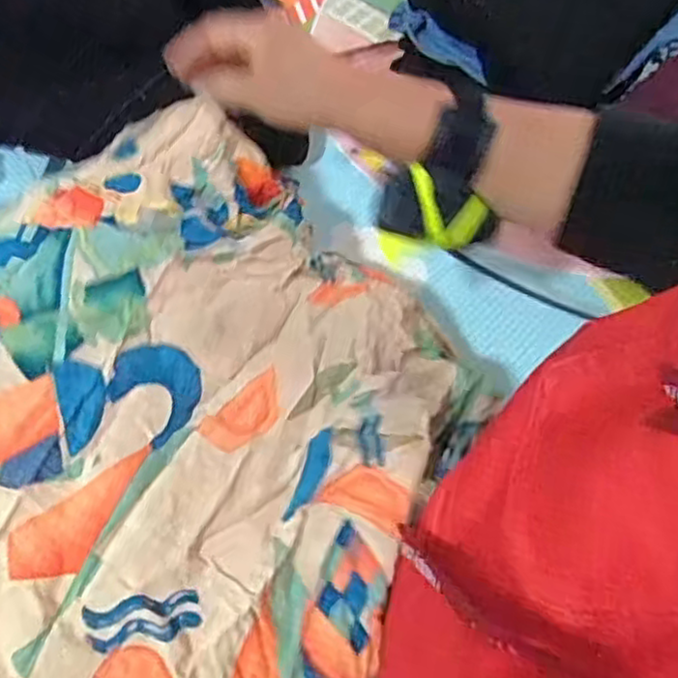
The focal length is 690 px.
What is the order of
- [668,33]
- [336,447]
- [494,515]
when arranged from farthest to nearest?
[668,33]
[336,447]
[494,515]

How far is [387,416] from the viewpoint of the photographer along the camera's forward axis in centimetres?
46.3

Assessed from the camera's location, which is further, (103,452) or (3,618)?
(103,452)

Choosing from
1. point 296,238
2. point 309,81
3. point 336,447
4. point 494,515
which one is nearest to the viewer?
point 494,515

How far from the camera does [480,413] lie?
528mm

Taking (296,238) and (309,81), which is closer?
(309,81)

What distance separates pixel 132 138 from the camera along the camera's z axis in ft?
1.919

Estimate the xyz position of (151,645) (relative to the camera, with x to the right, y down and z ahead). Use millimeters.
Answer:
(-95, 143, 375)

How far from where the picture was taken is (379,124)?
0.410 meters

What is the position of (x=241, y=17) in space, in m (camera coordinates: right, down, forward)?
(-0.062, -0.205, 0.403)

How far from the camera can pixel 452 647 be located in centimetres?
32.3

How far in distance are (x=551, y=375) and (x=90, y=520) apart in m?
0.244

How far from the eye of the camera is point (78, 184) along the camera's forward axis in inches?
20.09

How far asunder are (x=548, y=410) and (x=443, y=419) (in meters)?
0.160

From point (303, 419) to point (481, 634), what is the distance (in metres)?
0.179

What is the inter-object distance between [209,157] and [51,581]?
34.6 centimetres

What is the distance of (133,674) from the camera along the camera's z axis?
1.214 ft

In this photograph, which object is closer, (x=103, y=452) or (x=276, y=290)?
(x=103, y=452)

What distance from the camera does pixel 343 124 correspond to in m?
0.418

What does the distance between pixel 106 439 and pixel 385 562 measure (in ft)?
0.538

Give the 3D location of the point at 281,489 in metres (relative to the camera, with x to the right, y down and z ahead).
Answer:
(-0.036, 0.082, 0.434)

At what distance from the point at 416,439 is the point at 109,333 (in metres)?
0.201

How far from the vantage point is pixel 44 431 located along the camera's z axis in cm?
38.4
